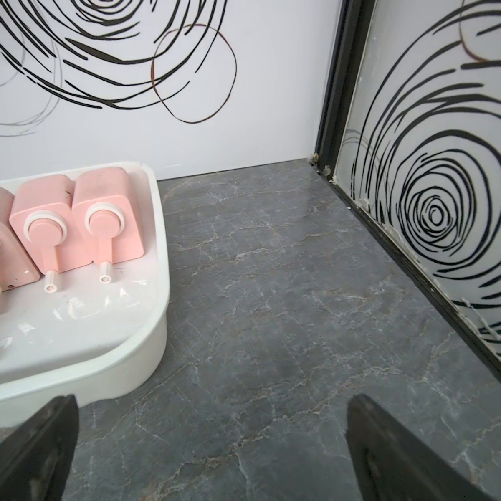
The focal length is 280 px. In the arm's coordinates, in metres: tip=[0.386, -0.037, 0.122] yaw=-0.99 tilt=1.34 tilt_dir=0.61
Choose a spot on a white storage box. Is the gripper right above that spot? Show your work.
White storage box: at (122, 360)
Where the gripper would land: (230, 494)
Gap right in the picture: about -0.055 m
Gap up in the picture: about 0.042 m
Picture right, in the arm's axes = (cos(yaw), sin(yaw)) = (cos(-0.99), sin(-0.99)) = (0.549, -0.836)
Picture up, in the arm's axes = (-sin(yaw), cos(yaw)) = (0.836, 0.549)
Move = gap right * picture right + gap up * picture up = -0.055 * (0.549, -0.836) + 0.042 * (0.836, 0.549) = (0.005, 0.069) m
Target = tip + move = (0.386, -0.037) + (0.005, 0.069) = (0.391, 0.032) m
Distance to move = sqrt(0.005^2 + 0.069^2) = 0.069 m
Lined up (within 0.02 m)? 0.069 >= 0.02, so no
